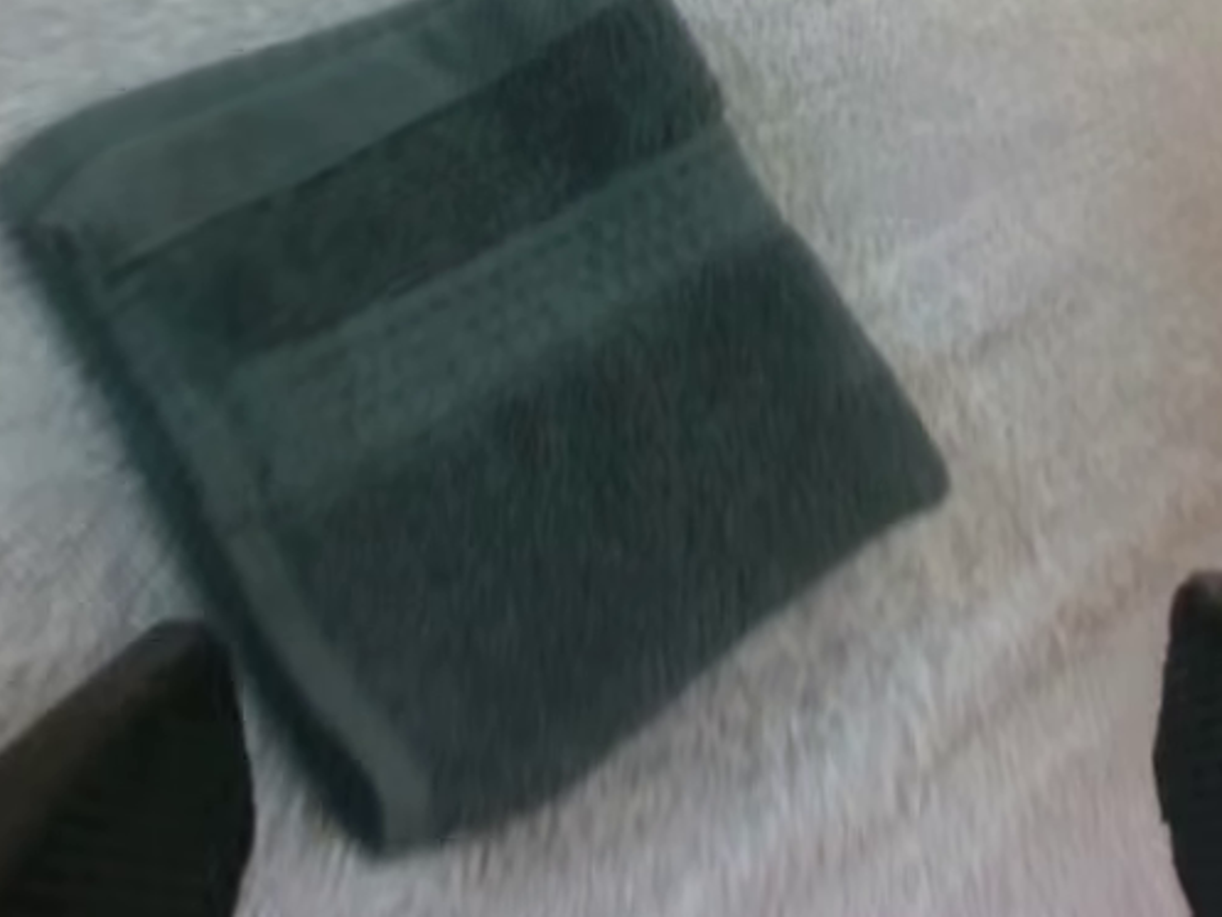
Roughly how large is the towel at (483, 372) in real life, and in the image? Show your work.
Physical size ~ 14.4 cm
Edges: (295, 43), (671, 700)
Apparent size = sqrt((671 - 295)**2 + (700 - 43)**2) = 757 px
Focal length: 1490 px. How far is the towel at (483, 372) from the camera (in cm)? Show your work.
Distance from the camera = focal length * physical size / apparent size = 1490 * 14.4 / 757 = 28.3 cm
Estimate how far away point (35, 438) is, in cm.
23.6
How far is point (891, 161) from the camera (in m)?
0.375
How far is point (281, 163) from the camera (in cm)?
27.5
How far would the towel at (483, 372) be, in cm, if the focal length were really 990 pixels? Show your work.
Distance from the camera = focal length * physical size / apparent size = 990 * 14.4 / 757 = 18.8 cm
